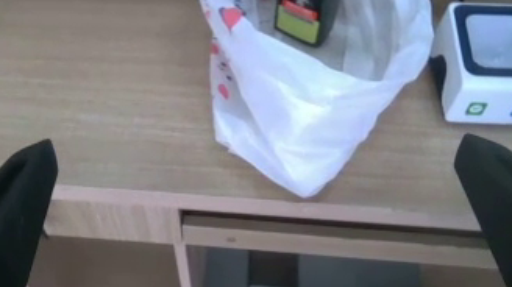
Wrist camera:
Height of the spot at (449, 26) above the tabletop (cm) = 6
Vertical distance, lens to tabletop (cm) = 40
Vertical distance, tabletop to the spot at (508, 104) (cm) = 3
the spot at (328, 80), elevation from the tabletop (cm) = 11
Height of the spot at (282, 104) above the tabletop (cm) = 9
